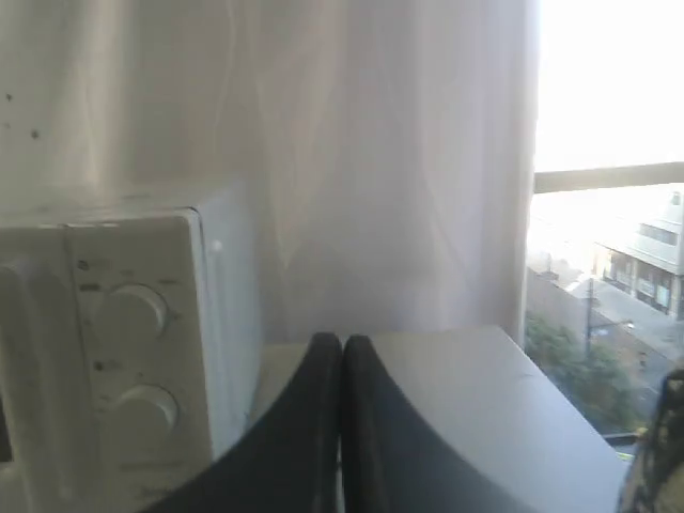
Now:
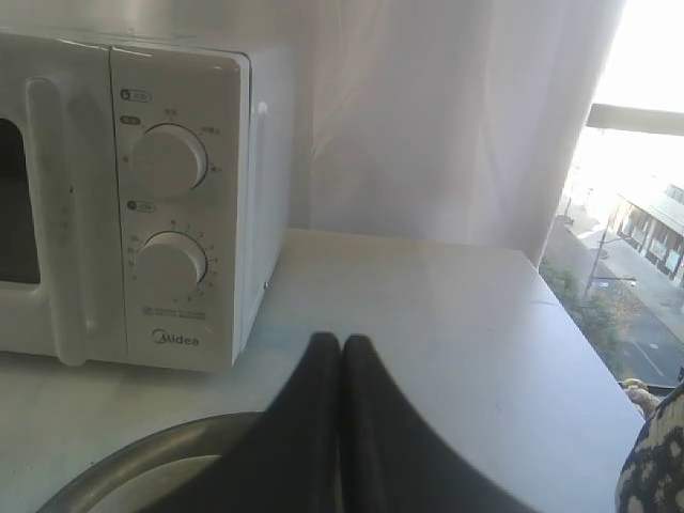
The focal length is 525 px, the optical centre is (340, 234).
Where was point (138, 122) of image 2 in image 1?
[97, 287]
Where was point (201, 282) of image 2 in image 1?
[174, 429]
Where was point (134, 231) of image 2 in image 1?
[103, 391]
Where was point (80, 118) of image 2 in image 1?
[41, 292]
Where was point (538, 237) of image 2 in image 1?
[510, 310]
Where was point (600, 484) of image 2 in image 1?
out of view
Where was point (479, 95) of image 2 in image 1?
[425, 188]
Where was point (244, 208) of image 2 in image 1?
[209, 348]
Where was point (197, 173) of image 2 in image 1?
[158, 325]
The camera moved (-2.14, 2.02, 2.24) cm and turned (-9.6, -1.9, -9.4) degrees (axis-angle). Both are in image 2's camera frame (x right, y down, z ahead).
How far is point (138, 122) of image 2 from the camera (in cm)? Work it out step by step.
Match in image 1: (97, 287)
Lens distortion: small
With the camera's turn undone = (97, 287) rotated by (9.6, 1.9, 9.4) degrees = (119, 160)
Disparity in y = 160 − 122 = 38 px
Pixels from centre = 160 − 234 = -74 px
Depth = (focal length × move down − pixels from centre × move ahead) ÷ disparity = (525 × 2.02 − (-74) × 2.24) ÷ 38 = (1060.5 − (-165.76)) ÷ 38 = 1226.26 ÷ 38 = 32.3 cm
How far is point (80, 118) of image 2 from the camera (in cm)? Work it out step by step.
Match in image 1: (41, 292)
Lens distortion: small
With the camera's turn undone = (41, 292) rotated by (9.6, 1.9, 9.4) degrees = (64, 156)
Disparity in y = 156 − 118 = 38 px
Pixels from centre = 156 − 234 = -78 px
Depth = (focal length × move down − pixels from centre × move ahead) ÷ disparity = (525 × 2.02 − (-78) × 2.24) ÷ 38 = (1060.5 − (-174.72)) ÷ 38 = 1235.22 ÷ 38 = 32.5 cm
